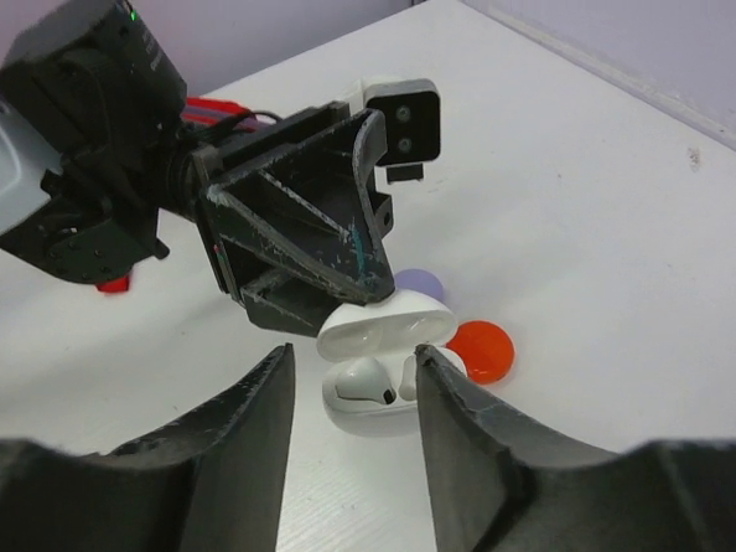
Is the red round disc at pixel (480, 351) beyond where the jaws end up after a 50 millimetres advance along their pointing direction? Return a boolean. true
Operator check: the red round disc at pixel (480, 351) left or right of TCP? right
How deep is the white charging case at pixel (381, 333) relative to the fingertips, in the gripper's pointing direction? approx. 11 millimetres
how far left-right is the white charging case at pixel (381, 333) relative to the hand right by 8 millimetres
